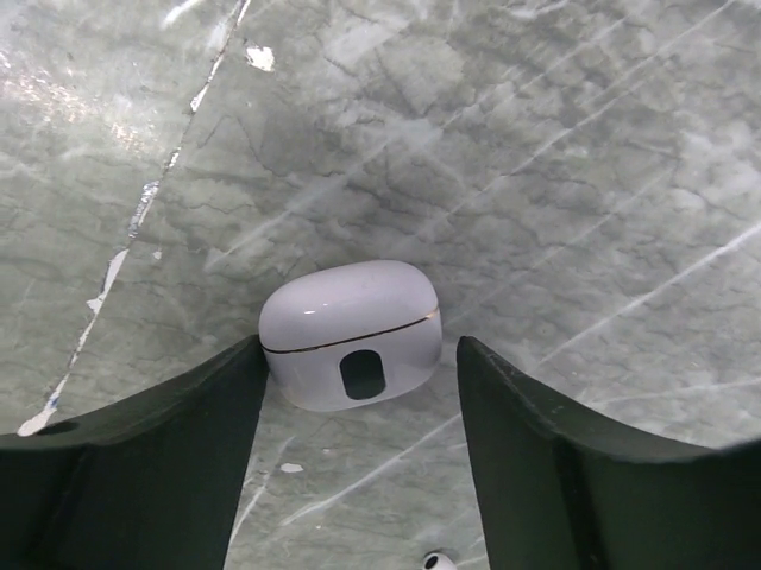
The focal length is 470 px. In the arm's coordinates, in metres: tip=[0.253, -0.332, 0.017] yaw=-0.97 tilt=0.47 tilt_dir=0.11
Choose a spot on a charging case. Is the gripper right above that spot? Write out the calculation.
Charging case: pixel (351, 333)
Spot straight below the gripper: (360, 343)
Error right in the picture ≈ -0.006 m
Error up in the picture ≈ 0.015 m
Picture right, in the arm's axes = (cos(yaw), sin(yaw)) = (cos(-0.97), sin(-0.97)) = (0.565, -0.825)
Picture up, in the arm's axes = (-sin(yaw), cos(yaw)) = (0.825, 0.565)
Move = error right · picture right + error up · picture up = -0.006 · (0.565, -0.825) + 0.015 · (0.825, 0.565) = (0.009, 0.013) m
Target = tip + move = (0.253, -0.332) + (0.009, 0.013) = (0.262, -0.319) m
Distance to move = √(0.009² + 0.013²) = 0.016 m
Lined up (within 0.02 m)? 0.016 < 0.02, so yes
